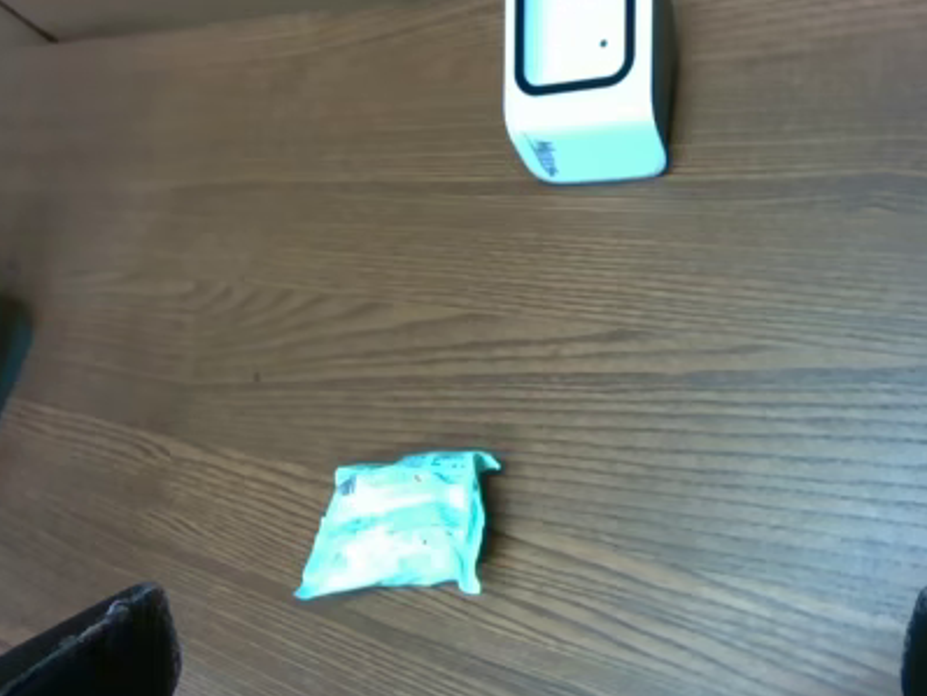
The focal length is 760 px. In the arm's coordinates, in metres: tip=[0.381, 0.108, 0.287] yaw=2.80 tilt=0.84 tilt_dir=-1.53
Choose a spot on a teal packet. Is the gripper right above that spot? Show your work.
Teal packet: at (406, 515)
Spot straight below the gripper: (783, 620)
Gap right in the picture ≈ -0.194 m
Gap up in the picture ≈ 0.053 m
Picture right, in the arm's axes = (cos(yaw), sin(yaw)) = (cos(2.80), sin(2.80)) = (-0.942, 0.335)
Picture up, in the arm's axes = (-sin(yaw), cos(yaw)) = (-0.335, -0.942)
Move = gap right × picture right + gap up × picture up = -0.194 × (-0.942, 0.335) + 0.053 × (-0.335, -0.942) = (0.165, -0.115) m
New position = tip + move = (0.381, 0.108) + (0.165, -0.115) = (0.546, -0.007) m
Length of the move = √(0.165² + (-0.115)²) = 0.201 m
Lined up (within 0.02 m)? 0.201 ≥ 0.02, so no
